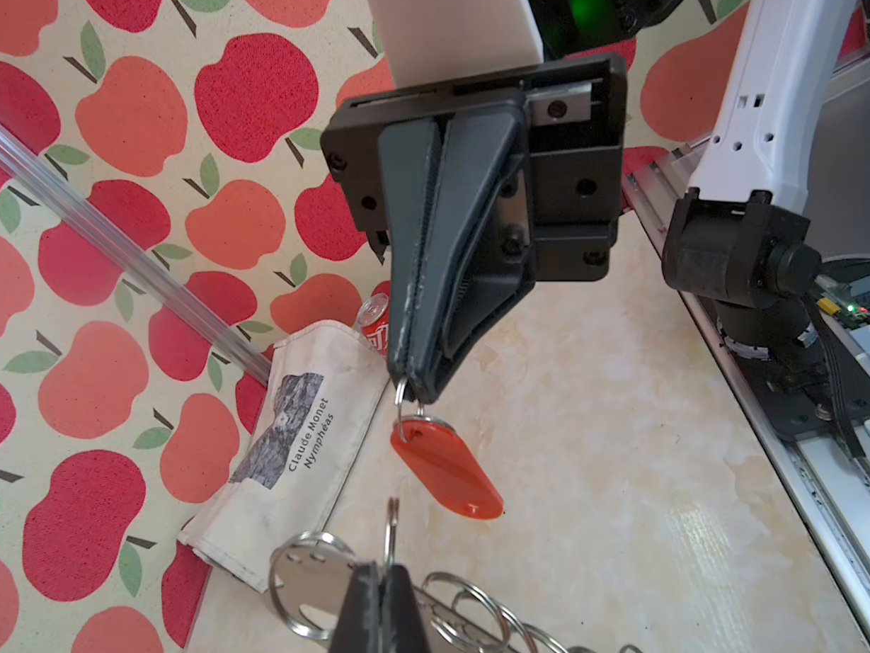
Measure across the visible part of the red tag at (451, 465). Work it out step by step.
Real size ≈ 1.5 cm
Opposite edges: (426, 487), (469, 450)
Size in the image = √((469 − 426)² + (487 − 450)²) = 57 px
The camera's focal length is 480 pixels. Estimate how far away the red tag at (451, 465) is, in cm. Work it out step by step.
Depth = focal length × real size / size in the image = 480 × 1.5 / 57 = 12.6 cm
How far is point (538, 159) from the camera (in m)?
0.158
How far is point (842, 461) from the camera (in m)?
0.342
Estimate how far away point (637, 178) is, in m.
0.655
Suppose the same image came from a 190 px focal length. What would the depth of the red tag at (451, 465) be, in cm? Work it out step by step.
Depth = focal length × real size / size in the image = 190 × 1.5 / 57 = 5.0 cm
